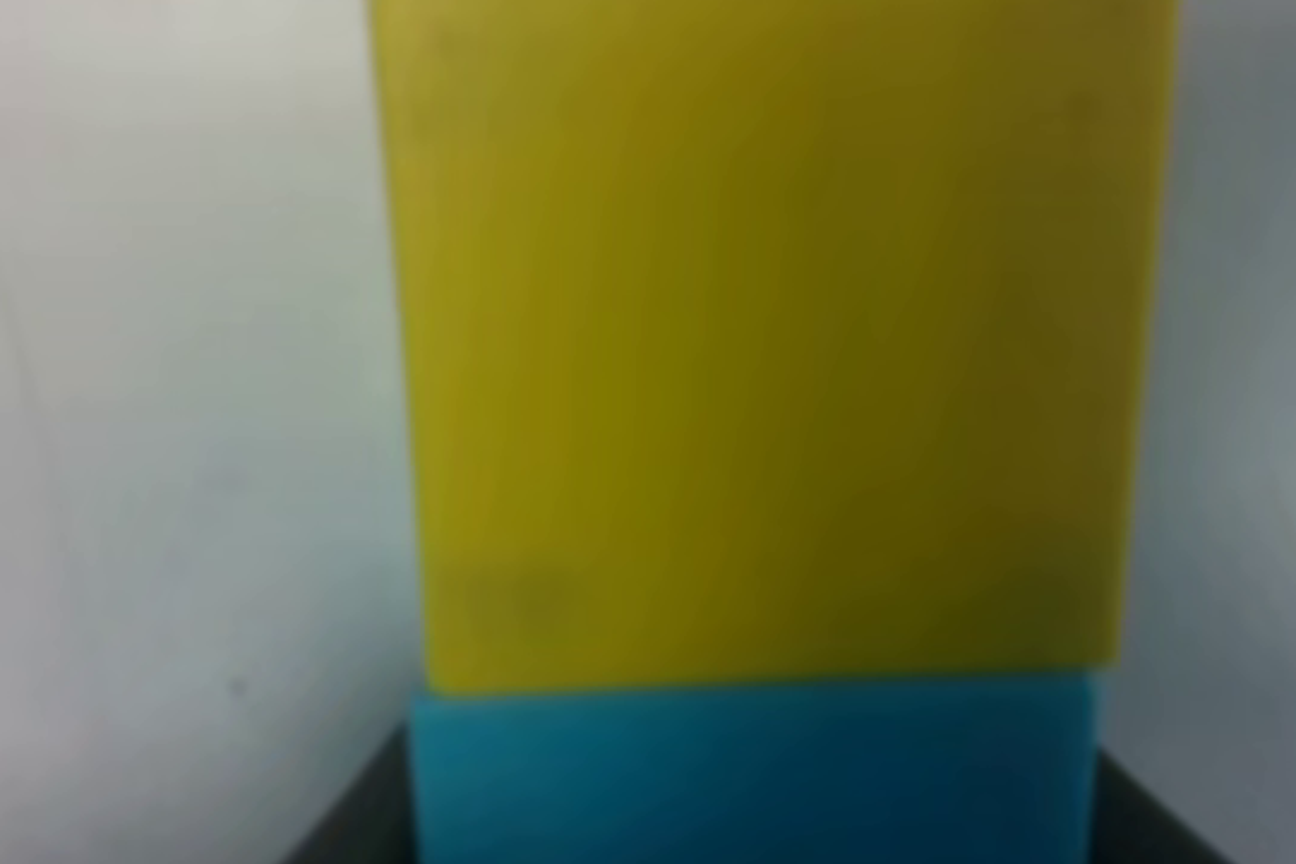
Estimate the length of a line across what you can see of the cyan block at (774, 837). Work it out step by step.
Real size ≈ 4.5 cm
Opposite edges: (416, 837), (1086, 837)
Size in the image = 1086 - 416 = 670 px
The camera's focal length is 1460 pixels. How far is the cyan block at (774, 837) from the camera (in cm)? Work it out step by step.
Distance from the camera = focal length · real size / size in the image = 1460 · 4.5 / 670 = 9.8 cm
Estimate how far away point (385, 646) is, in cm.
12.4
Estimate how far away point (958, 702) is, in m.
0.095
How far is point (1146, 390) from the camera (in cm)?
12.4
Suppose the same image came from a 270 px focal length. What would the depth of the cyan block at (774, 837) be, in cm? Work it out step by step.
Distance from the camera = focal length · real size / size in the image = 270 · 4.5 / 670 = 1.8 cm
